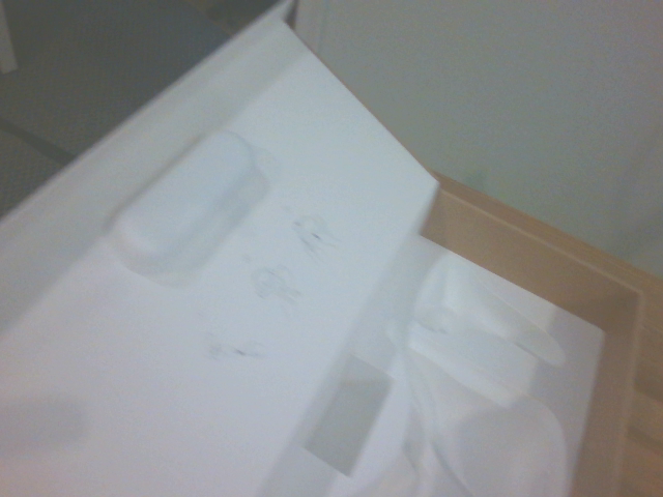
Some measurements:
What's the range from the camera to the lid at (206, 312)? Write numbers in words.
Fifteen inches.
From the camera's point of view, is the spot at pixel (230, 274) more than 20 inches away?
No.
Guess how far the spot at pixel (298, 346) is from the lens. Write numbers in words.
Sixteen inches.
